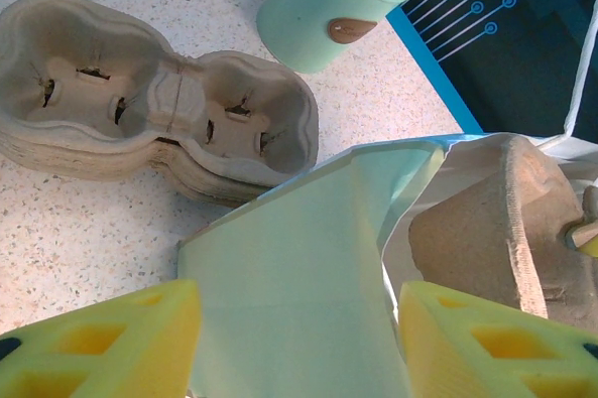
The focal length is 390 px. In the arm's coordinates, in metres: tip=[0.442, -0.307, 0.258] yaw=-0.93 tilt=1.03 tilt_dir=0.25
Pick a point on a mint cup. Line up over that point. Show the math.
Mint cup: at (325, 4)
Going straight down, the gripper lands at: (116, 323)
Offset right in the picture ~ 0.115 m
Offset up in the picture ~ 0.281 m
Picture right, in the arm's axes = (cos(yaw), sin(yaw)) = (cos(-0.93), sin(-0.93)) = (0.598, -0.802)
Picture up, in the arm's axes = (-sin(yaw), cos(yaw)) = (0.802, 0.598)
Move = offset right * picture right + offset up * picture up = 0.115 * (0.598, -0.802) + 0.281 * (0.802, 0.598) = (0.294, 0.076) m
Target = tip + move = (0.442, -0.307) + (0.294, 0.076) = (0.736, -0.231) m
Length of the move = sqrt(0.294**2 + 0.076**2) = 0.304 m
Already lined up (within 0.02 m)? 0.304 >= 0.02, so no
